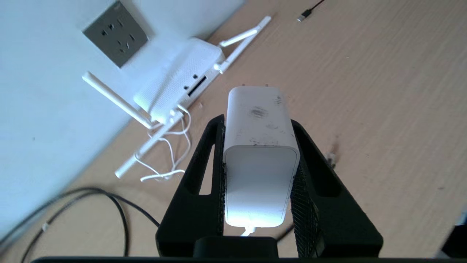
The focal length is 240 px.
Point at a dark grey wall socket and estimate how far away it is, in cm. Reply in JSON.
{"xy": [116, 33], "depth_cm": 42.7}
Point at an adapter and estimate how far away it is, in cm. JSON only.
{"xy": [257, 146], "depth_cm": 8.4}
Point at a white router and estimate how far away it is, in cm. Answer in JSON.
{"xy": [178, 78], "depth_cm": 48.6}
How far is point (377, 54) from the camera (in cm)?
37.8
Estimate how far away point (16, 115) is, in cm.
38.2
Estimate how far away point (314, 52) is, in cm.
42.5
